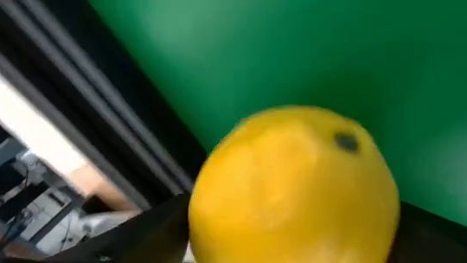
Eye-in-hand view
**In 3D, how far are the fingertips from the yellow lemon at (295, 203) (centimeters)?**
4.0 cm

